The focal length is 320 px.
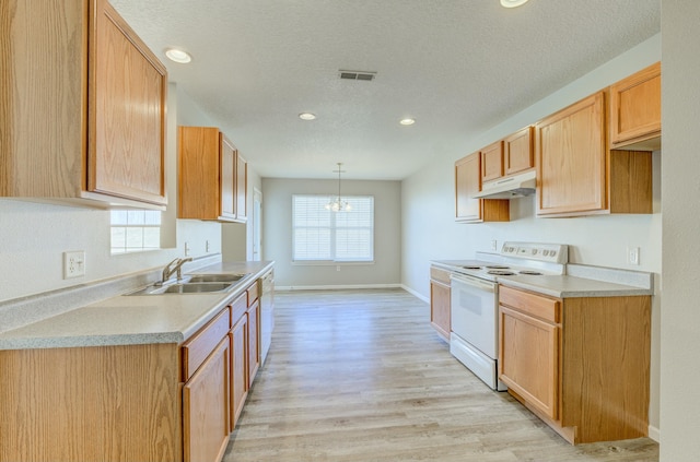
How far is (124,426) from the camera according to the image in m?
1.15

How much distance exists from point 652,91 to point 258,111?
116 inches

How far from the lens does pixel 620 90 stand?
1921 mm

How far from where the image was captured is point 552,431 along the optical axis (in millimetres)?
2119

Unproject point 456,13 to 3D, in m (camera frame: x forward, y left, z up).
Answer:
(1.77, -0.58, 1.18)

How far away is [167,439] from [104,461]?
0.22 meters

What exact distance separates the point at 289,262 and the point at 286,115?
4.34 metres

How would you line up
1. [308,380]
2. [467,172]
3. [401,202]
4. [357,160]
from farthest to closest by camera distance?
[401,202]
[357,160]
[467,172]
[308,380]

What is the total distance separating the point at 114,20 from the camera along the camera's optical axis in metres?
1.25

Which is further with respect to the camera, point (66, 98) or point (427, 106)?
point (427, 106)

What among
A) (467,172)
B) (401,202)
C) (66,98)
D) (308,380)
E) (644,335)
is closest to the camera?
(66,98)

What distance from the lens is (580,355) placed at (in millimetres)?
1990

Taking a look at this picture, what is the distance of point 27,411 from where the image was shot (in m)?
1.11

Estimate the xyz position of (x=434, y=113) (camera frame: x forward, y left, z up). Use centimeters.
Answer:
(325, -85, 118)

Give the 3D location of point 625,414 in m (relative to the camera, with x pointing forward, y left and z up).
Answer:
(2.01, -1.71, -1.14)

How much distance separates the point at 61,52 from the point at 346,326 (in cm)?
394

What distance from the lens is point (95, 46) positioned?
1.14 m

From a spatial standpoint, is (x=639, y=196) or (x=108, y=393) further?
(x=639, y=196)

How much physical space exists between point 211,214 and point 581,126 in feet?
9.16

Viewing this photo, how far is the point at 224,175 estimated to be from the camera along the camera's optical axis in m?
2.80

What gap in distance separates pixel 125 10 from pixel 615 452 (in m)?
3.72

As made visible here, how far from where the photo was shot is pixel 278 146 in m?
4.55

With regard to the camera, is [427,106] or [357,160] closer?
[427,106]
